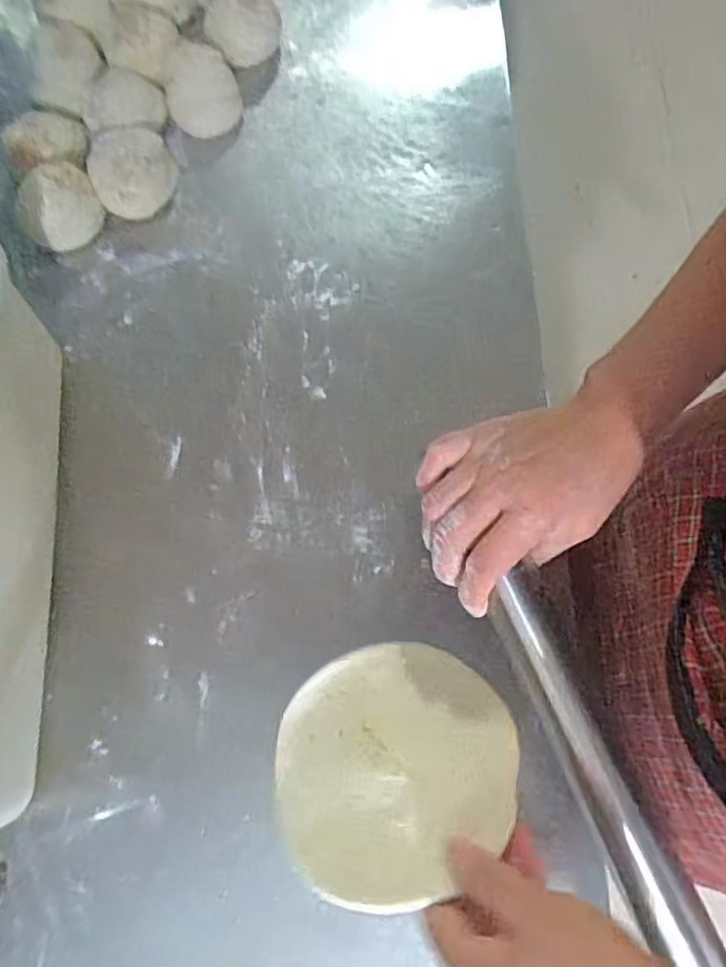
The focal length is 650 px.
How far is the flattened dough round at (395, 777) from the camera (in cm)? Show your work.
Opposite edges: (395, 641), (395, 915)
Physical size ≈ 15.4 cm
Size in the image = 915 - 641 = 274 px
Depth = focal length * physical size / size in the image = 650 * 15.4 / 274 = 36.5 cm
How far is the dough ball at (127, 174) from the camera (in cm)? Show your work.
Opposite edges: (133, 127), (133, 222)
Physical size ≈ 7.4 cm
Size in the image = 222 - 127 = 95 px
Depth = focal length * physical size / size in the image = 650 * 7.4 / 95 = 50.6 cm
